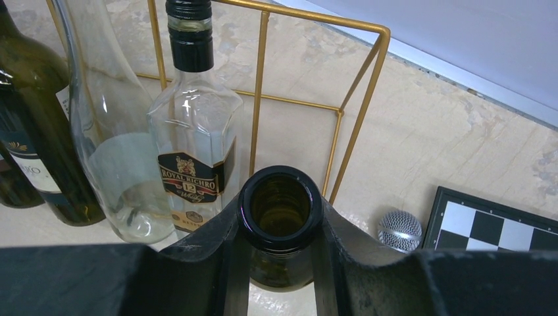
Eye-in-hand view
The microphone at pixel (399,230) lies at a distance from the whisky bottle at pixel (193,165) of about 24 cm.
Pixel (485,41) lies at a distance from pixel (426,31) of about 7 cm.
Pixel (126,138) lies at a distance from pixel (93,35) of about 8 cm.
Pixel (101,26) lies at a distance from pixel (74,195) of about 20 cm.
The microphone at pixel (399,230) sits 33 cm from the camera.
